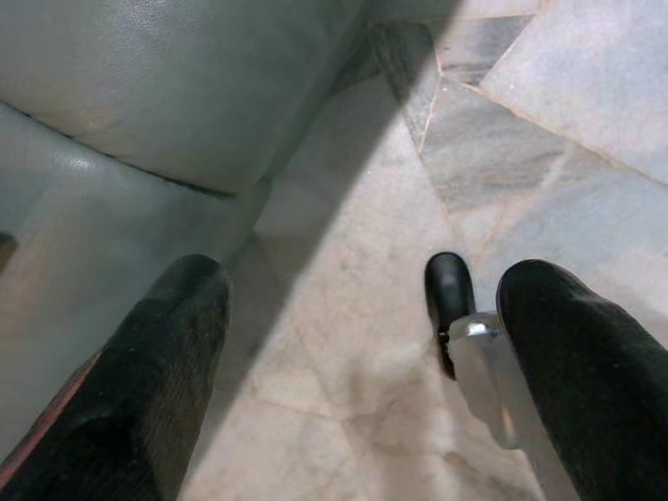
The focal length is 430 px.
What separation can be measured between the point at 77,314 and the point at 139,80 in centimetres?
17.4

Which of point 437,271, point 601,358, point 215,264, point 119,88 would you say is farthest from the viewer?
point 437,271

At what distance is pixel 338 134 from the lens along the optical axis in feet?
2.182

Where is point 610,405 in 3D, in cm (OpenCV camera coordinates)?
(4.2, 2.3, 6.4)

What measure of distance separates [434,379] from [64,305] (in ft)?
1.711

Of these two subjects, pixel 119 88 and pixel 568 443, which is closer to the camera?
pixel 568 443

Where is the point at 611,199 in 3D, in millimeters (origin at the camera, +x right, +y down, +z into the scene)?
(390, -71, 600)

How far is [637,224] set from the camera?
596 mm

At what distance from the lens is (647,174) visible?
0.589 metres

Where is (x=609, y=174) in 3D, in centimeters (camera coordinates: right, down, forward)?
(38.7, -10.6, 59.8)

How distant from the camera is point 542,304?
0.085 metres

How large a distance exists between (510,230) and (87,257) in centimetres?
54.2

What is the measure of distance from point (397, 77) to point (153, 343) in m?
0.649

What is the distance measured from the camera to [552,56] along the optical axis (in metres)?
0.602

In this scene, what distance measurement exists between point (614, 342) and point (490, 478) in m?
0.705

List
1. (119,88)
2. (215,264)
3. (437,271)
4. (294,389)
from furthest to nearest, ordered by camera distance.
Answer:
(294,389), (437,271), (119,88), (215,264)

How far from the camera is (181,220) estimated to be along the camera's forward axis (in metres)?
0.336

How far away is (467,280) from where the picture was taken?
623 mm

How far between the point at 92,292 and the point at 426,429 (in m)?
0.540

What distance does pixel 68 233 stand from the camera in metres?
0.293

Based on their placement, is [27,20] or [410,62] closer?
[27,20]

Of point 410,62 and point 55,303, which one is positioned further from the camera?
point 410,62

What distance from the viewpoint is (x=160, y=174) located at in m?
0.309
